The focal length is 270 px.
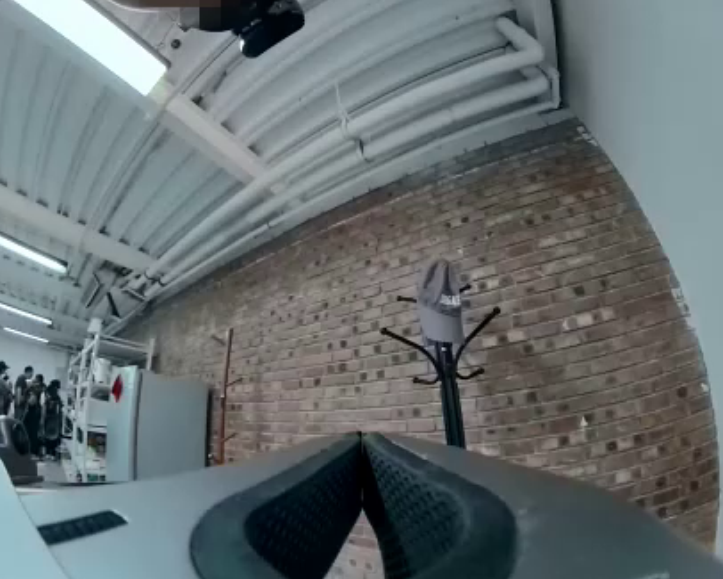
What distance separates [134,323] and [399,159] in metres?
4.091

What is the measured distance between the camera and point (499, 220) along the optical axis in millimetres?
1161

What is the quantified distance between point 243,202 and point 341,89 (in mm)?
909

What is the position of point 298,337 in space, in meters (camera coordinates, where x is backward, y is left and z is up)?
(-1.491, 0.362, -0.275)

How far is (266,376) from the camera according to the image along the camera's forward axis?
151.0 centimetres

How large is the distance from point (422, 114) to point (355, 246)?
832 millimetres

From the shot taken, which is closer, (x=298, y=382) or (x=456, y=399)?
(x=456, y=399)

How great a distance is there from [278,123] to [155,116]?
0.732 metres

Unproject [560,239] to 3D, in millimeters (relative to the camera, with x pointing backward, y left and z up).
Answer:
(-988, -848, 220)

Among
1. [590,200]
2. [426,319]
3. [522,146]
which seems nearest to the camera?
[426,319]

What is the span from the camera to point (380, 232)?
4.870 feet

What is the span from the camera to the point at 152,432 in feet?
3.992

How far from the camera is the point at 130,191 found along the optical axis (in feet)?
5.809

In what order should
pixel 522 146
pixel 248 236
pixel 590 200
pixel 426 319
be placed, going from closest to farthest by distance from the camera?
1. pixel 426 319
2. pixel 590 200
3. pixel 522 146
4. pixel 248 236

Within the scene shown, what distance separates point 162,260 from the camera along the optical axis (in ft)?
6.639

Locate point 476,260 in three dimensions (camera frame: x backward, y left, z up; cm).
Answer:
(-114.8, -51.6, 13.0)

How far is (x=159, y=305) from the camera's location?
2821mm

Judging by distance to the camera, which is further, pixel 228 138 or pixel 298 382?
pixel 228 138

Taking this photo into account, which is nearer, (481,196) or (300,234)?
(481,196)

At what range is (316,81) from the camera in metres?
1.308

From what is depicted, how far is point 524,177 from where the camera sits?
116.8cm

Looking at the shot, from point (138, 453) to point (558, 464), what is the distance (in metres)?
2.028

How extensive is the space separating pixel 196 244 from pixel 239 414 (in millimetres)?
1441
